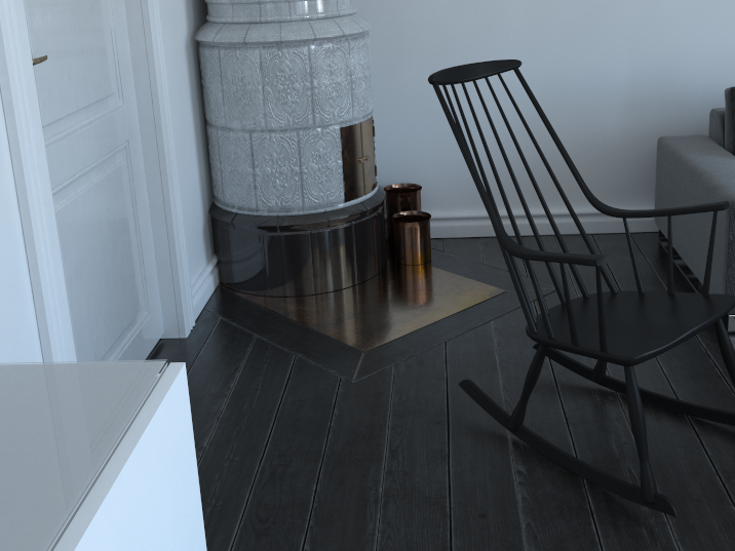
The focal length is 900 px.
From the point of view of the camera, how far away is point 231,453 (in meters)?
2.61

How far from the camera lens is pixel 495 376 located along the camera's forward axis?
2948 millimetres

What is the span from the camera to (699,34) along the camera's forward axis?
3.86 meters

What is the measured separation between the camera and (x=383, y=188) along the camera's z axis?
13.8 feet

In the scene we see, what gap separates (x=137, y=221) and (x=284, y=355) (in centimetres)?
68

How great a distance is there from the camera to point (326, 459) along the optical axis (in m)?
2.55

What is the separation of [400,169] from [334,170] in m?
0.68

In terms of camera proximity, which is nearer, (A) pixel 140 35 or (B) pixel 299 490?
(B) pixel 299 490

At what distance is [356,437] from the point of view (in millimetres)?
2649

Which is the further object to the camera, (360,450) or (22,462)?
(22,462)

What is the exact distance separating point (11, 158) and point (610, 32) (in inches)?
108

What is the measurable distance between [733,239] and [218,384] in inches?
69.7

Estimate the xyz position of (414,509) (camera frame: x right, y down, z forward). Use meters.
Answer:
(0.12, 0.58, 2.32)

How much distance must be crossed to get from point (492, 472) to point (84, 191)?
1388mm

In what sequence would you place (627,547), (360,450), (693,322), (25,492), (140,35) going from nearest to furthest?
(627,547)
(693,322)
(360,450)
(140,35)
(25,492)

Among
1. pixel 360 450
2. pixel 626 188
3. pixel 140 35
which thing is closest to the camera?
pixel 360 450

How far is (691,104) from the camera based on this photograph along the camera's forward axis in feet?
13.0

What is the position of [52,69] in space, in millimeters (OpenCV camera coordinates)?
(-845, -554, 2400)

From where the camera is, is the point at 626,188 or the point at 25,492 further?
the point at 25,492

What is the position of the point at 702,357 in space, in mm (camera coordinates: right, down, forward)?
(1098, 267, 2984)

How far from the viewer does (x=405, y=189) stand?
4.17m

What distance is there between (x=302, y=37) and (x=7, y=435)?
7.78 metres

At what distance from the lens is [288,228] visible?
3.57 m
